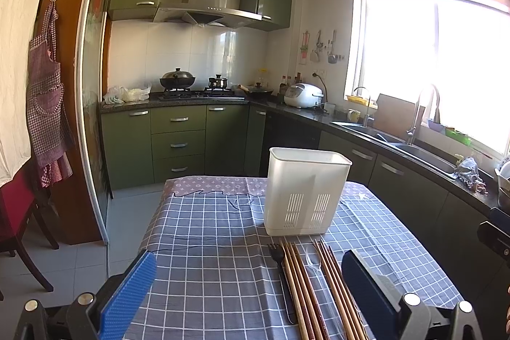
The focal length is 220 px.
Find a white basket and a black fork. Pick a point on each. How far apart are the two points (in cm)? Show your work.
White basket: pixel (305, 179), depth ≈ 36.7 cm
Black fork: pixel (277, 254), depth ≈ 37.2 cm
Difference across the image ≈ 13.7 cm
Depth difference = 37.2 - 36.7 = 0.5 cm
Distance = √(difference across the image² + depth difference²) = √(13.7² + 0.5²) = 13.7 cm
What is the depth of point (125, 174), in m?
1.68
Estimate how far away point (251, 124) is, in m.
1.97
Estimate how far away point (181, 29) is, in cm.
173.8
